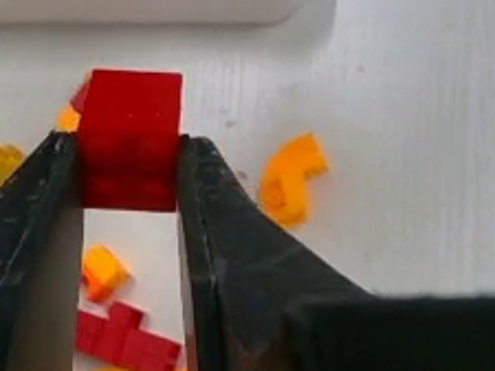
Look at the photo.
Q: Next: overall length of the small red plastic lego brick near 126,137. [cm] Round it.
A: 2cm
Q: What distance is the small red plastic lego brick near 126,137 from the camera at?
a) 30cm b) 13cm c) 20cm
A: b) 13cm
